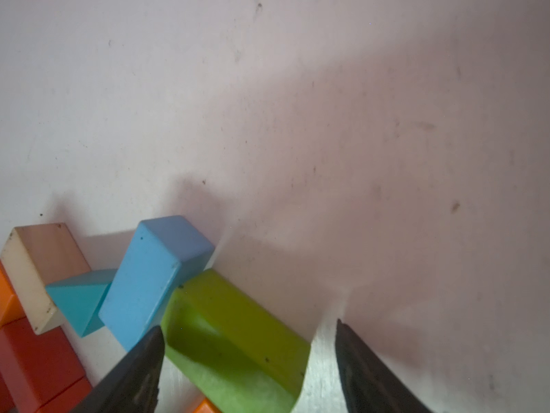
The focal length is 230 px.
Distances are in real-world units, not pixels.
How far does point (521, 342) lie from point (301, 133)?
10.9 centimetres

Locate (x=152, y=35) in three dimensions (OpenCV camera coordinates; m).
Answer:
(-0.071, -0.091, 0.126)

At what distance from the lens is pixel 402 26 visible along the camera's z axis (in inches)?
3.74

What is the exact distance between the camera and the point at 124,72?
0.437ft

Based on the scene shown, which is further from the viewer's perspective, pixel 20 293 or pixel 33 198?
pixel 33 198

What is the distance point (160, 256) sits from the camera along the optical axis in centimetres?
9.8

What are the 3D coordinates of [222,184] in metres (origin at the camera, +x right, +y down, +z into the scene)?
(-0.028, -0.010, 0.118)

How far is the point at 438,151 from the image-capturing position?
0.309ft

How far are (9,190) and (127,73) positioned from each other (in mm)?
158

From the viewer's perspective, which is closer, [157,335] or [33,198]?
[157,335]

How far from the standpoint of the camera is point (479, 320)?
0.095 m

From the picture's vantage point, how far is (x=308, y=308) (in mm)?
112

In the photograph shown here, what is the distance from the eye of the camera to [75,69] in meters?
0.146

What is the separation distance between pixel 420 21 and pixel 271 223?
0.095 meters

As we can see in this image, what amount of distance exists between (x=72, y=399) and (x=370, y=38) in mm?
274

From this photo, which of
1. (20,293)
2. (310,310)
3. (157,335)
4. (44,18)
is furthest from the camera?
(44,18)

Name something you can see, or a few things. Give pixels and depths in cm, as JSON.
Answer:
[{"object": "teal wedge", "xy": [80, 300], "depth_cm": 11.5}, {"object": "light blue brick", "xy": [151, 282], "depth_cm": 10.0}, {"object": "green brick", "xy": [237, 343], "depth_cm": 9.0}]

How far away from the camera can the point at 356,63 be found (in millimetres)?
100
